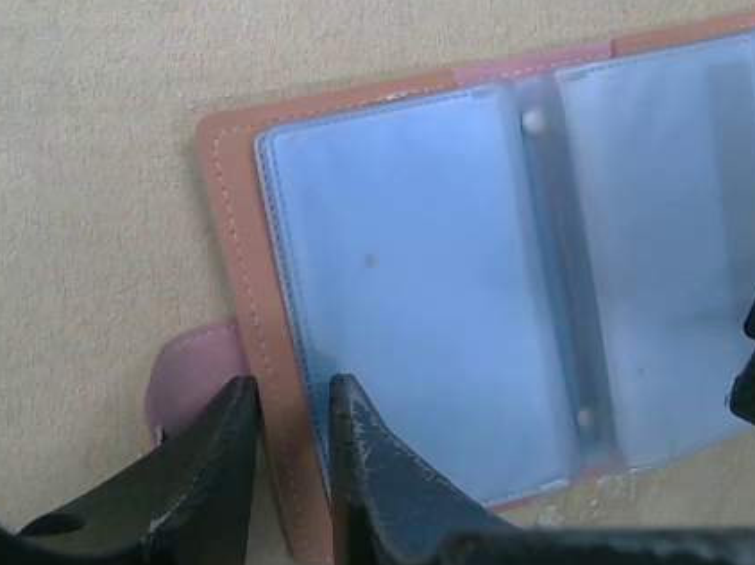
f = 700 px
<question>Left or right of the claw is the card holder near (530, 258)?
(1) right
(2) left</question>
<answer>1</answer>
<question>Looking down the gripper's axis, how far ahead of the tips is the card holder near (530, 258)?
(1) 1 inch
(2) 2 inches
(3) 4 inches</question>
<answer>1</answer>
